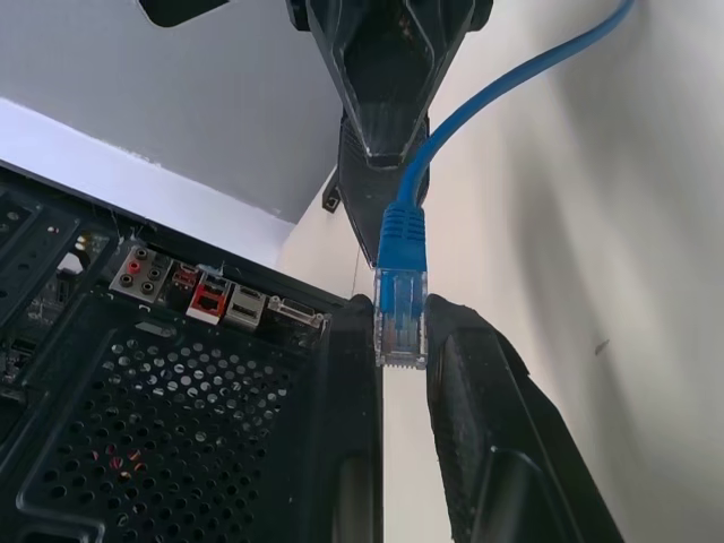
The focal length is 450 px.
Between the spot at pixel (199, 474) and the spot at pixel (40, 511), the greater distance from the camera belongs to the spot at pixel (199, 474).
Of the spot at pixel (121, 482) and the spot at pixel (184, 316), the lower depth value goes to the spot at pixel (121, 482).
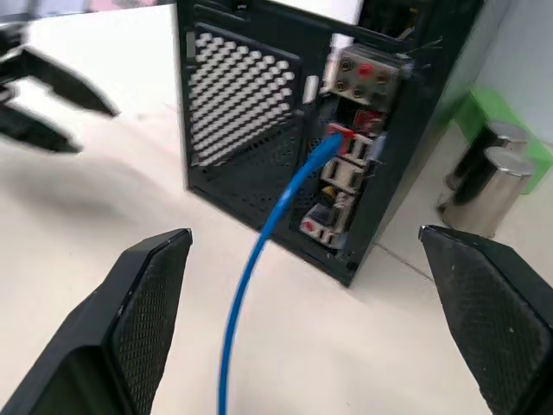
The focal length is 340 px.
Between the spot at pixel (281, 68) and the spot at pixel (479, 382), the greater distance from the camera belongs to the spot at pixel (281, 68).
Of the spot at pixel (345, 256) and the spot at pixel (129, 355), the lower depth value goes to the spot at pixel (129, 355).
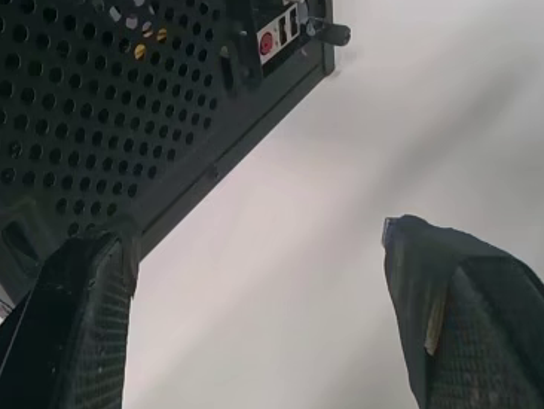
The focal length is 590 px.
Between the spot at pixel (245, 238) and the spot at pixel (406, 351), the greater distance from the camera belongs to the spot at pixel (245, 238).
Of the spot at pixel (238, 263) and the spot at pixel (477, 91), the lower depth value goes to the spot at pixel (238, 263).
